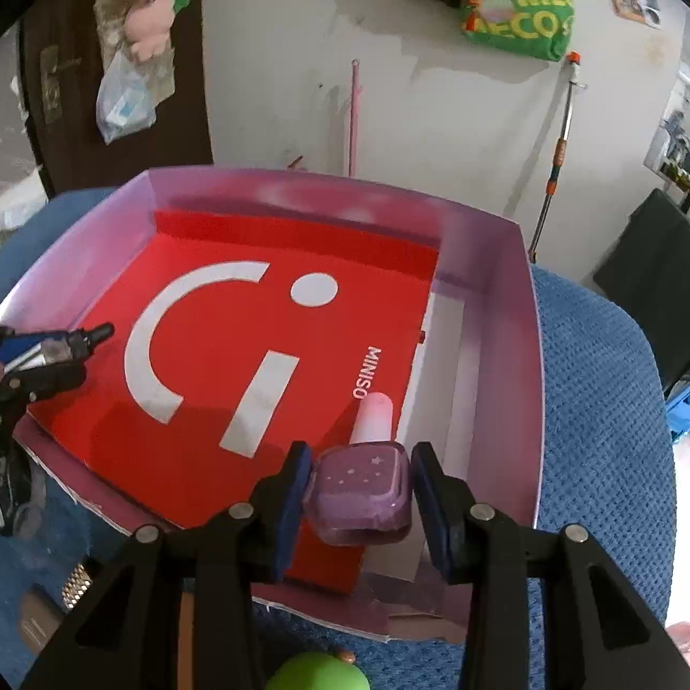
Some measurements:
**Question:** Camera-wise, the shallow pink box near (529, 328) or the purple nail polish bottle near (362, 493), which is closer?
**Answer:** The purple nail polish bottle is nearer the lens.

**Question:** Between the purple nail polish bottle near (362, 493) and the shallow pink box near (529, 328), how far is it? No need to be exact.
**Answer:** Roughly 10 centimeters.

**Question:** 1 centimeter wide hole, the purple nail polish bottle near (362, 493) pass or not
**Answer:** no

